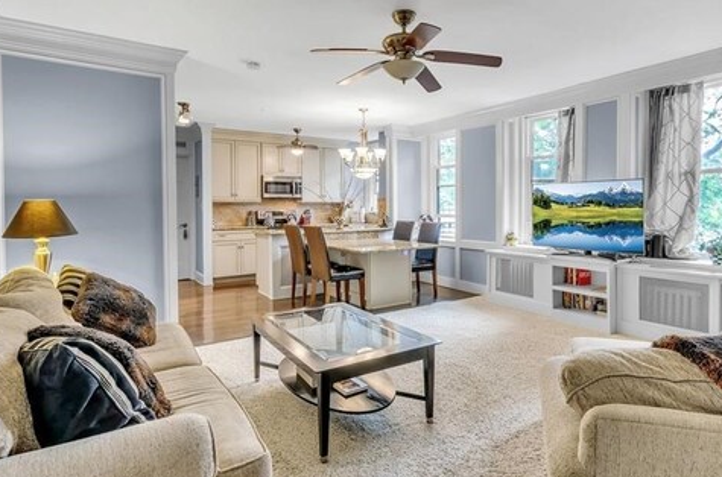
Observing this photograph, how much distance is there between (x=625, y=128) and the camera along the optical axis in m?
4.12

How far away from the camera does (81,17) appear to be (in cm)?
300

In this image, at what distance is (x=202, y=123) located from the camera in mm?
6678

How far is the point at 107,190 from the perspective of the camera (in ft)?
11.9

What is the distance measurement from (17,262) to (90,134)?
42.5 inches

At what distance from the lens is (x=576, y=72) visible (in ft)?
13.0

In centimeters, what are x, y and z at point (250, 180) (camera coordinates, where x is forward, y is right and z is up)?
(747, -187, 102)

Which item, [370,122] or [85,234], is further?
[370,122]

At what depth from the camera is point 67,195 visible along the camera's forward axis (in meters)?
3.49

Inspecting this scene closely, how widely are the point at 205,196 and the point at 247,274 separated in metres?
1.43

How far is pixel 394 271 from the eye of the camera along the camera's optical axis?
533 cm

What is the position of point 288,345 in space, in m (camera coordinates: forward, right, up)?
(2.54, -0.41, -0.60)

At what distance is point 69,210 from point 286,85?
230cm

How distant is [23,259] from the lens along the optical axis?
3432mm

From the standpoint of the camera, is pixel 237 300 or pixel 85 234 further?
pixel 237 300

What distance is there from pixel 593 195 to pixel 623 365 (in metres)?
3.54

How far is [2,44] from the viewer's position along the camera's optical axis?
10.4 feet

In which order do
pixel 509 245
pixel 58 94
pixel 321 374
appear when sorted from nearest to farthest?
1. pixel 321 374
2. pixel 58 94
3. pixel 509 245

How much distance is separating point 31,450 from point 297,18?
2.68 meters

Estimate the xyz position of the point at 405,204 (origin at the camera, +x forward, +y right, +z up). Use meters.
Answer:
(7.08, 0.75, 0.58)

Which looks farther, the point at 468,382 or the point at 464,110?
the point at 464,110

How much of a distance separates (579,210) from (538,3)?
2454mm

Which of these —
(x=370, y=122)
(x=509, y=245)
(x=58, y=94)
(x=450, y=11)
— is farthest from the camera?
(x=370, y=122)
